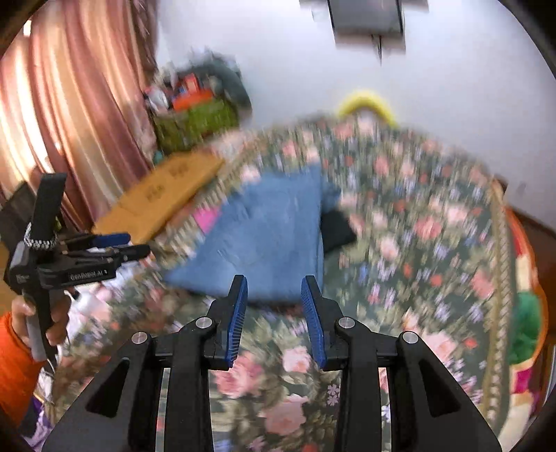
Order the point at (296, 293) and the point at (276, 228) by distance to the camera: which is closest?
the point at (296, 293)
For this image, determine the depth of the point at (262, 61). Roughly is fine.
115 centimetres
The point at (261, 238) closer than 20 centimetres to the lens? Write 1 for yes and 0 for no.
0
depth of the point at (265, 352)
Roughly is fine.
22 centimetres
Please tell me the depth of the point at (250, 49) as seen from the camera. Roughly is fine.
110 centimetres
